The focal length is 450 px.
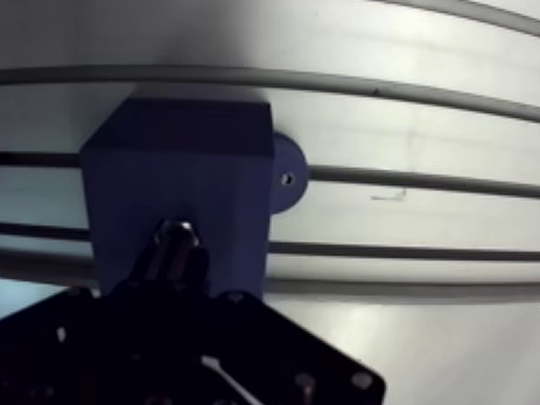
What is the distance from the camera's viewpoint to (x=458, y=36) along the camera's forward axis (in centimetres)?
20.5

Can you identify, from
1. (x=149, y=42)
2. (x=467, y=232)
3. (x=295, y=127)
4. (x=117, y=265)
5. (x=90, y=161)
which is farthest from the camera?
(x=467, y=232)

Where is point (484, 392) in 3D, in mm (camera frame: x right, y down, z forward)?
(188, 164, 331)

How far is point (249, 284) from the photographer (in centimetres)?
18.7

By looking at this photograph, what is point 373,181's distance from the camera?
0.813 feet

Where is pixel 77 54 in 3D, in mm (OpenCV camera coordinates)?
(-97, -76, 204)

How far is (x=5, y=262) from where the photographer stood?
10.39 inches

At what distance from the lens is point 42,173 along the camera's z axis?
236mm

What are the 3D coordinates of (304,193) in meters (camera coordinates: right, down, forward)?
(0.018, -0.005, 0.234)

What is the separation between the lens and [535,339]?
11.89 inches

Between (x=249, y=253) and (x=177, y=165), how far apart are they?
47mm

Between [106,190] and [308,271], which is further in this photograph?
[308,271]

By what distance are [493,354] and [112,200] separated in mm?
301

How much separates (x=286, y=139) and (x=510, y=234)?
0.164 meters

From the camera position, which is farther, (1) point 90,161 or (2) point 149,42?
(2) point 149,42

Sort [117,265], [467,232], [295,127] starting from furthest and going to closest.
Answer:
[467,232] → [295,127] → [117,265]

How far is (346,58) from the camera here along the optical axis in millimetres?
211

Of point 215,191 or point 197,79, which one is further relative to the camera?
point 197,79

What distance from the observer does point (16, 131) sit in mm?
222

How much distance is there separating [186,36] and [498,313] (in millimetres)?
271

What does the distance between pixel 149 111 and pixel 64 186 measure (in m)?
0.084

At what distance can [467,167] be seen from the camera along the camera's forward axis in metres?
0.241

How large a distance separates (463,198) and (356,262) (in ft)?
0.252
